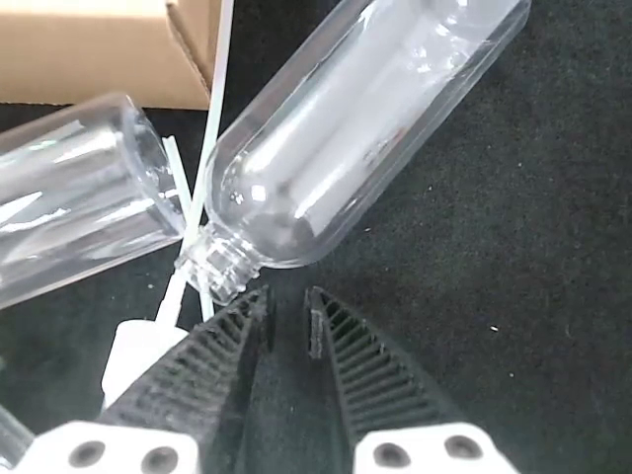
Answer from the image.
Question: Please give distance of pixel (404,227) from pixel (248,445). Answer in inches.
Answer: 3.2

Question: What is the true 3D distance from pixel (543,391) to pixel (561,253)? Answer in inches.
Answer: 1.6

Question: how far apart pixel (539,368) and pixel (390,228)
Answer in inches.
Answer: 2.4

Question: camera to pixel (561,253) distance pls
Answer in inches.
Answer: 5.4

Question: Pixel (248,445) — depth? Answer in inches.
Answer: 5.3

